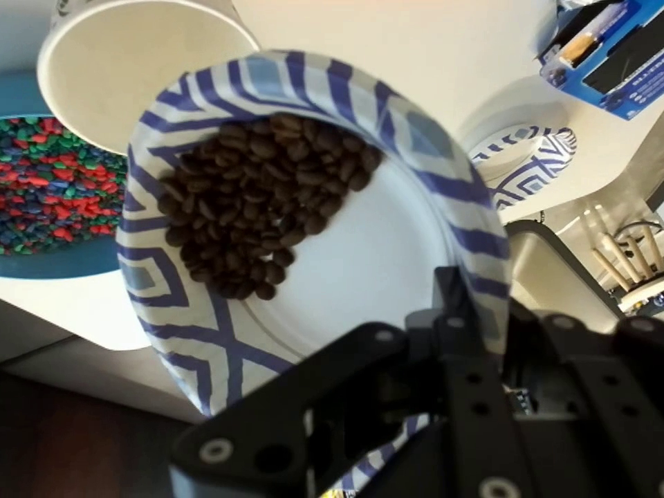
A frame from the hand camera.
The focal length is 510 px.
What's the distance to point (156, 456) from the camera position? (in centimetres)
I'd say 182.7 centimetres.

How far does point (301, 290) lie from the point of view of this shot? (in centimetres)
The camera is 21.3 centimetres from point (301, 290).

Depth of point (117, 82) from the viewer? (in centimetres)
Roughly 25.3 centimetres.

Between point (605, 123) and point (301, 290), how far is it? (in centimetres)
It's about 50.6 centimetres.

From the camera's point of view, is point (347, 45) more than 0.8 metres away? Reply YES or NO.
NO.

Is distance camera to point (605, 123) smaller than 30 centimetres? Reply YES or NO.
NO.

